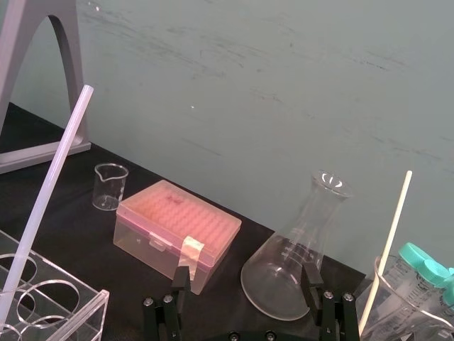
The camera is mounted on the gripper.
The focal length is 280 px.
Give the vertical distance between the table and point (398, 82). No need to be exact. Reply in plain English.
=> Relative to the table, the height of point (398, 82) is 0.26 meters.
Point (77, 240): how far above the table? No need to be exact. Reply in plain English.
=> Relative to the table, the height of point (77, 240) is 0.00 meters.
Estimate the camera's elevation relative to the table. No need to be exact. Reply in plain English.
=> The camera is 0.23 meters above the table.
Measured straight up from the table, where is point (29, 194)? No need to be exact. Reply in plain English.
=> Measured up from the table, point (29, 194) is at 0.00 meters.
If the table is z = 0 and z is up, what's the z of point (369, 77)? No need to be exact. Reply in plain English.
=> Measured up from the table, point (369, 77) is at 0.25 meters.
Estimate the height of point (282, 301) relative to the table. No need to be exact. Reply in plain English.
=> Relative to the table, the height of point (282, 301) is 0.03 meters.
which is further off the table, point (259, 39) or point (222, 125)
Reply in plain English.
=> The one that's higher is point (259, 39).
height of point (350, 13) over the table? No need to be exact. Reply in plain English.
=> Point (350, 13) is 0.35 meters above the table.
